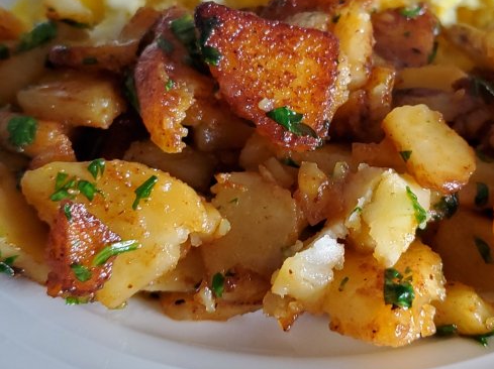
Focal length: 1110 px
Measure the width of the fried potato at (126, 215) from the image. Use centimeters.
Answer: Somewhere near 3.0 cm.
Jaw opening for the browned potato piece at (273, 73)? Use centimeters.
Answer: I'd say 2.6 cm.
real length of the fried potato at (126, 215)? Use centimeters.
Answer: Estimated 4.2 cm.
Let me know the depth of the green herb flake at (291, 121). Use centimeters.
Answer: 24.8 cm, roughly.
